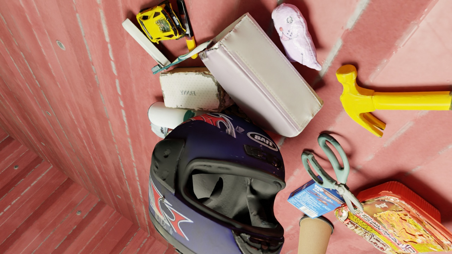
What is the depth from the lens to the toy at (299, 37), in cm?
49.4
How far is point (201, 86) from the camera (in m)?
0.661
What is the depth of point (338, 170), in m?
0.626
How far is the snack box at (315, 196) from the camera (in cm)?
80.0
